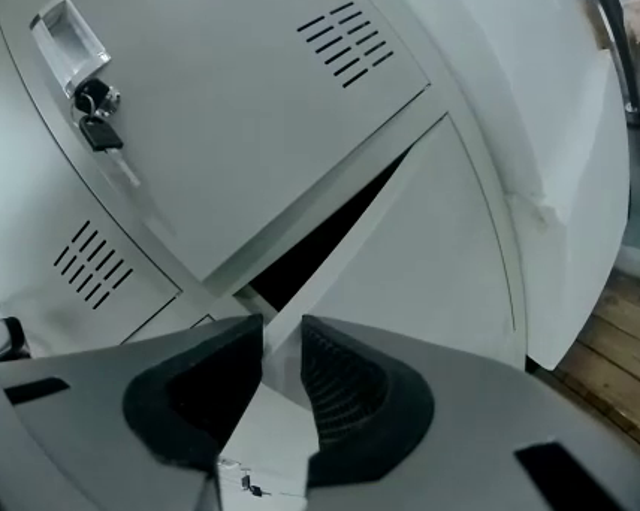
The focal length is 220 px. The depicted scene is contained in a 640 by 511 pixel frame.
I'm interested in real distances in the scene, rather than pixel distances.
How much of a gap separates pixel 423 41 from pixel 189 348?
0.277m

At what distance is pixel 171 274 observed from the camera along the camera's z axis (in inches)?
6.51

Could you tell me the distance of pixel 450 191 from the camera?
194mm

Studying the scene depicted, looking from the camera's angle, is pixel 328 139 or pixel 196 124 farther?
pixel 328 139

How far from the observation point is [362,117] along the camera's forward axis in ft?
0.497

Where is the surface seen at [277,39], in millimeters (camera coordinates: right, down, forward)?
(-25, -150, 112)

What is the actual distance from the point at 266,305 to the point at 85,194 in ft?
0.612

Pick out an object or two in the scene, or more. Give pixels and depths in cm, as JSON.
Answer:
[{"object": "key", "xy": [100, 129], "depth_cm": 7.3}, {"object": "shut vented door", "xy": [225, 84], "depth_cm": 11.2}, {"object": "black slit", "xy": [329, 227], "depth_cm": 19.4}]

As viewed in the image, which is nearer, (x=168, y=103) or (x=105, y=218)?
(x=168, y=103)

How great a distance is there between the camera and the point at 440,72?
0.161 m

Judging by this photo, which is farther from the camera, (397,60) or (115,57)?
(397,60)

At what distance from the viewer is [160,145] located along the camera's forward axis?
0.366ft

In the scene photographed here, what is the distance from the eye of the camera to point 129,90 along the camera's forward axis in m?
0.090

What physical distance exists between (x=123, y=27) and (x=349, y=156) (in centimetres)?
19.9

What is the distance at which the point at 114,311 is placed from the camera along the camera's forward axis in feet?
0.523

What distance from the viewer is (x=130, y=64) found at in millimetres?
84

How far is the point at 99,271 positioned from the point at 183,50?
7.57 inches

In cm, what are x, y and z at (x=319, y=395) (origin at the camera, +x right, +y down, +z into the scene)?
(0.1, 6.4, 10.0)
